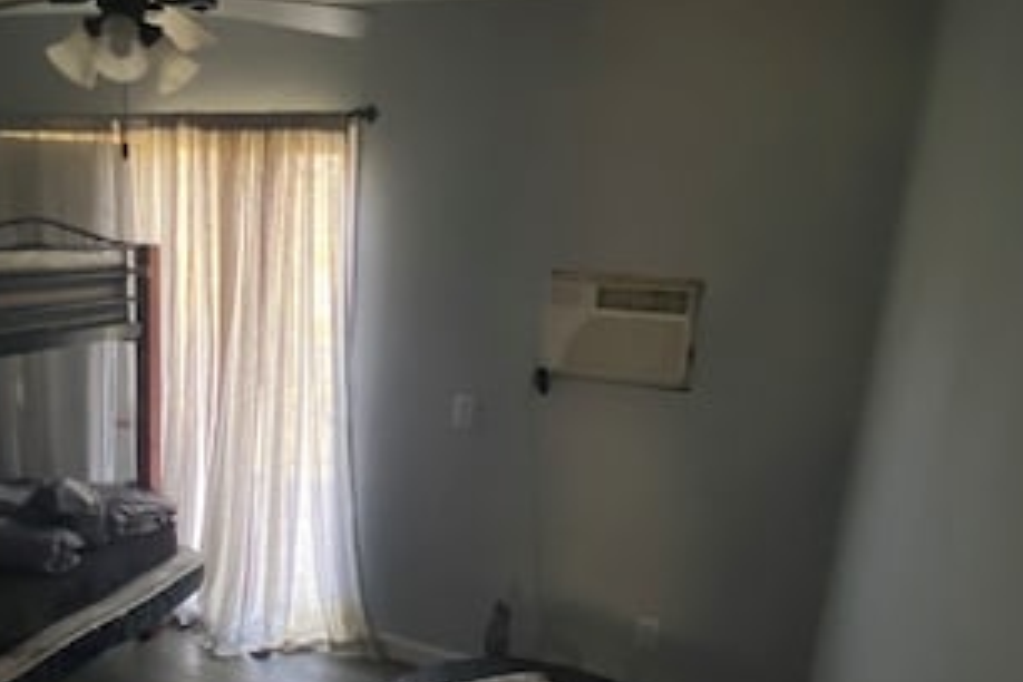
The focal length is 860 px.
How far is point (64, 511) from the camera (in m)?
3.137
